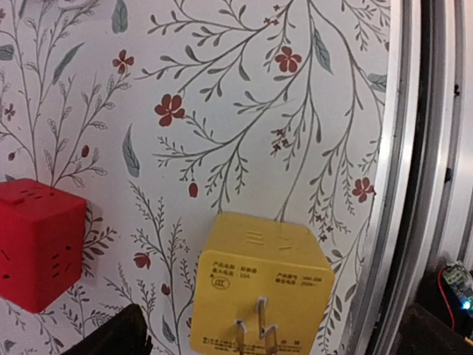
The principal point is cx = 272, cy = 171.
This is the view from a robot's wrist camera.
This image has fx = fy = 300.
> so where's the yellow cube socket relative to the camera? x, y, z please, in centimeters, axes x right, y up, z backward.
-0.2, -4.5, -12.1
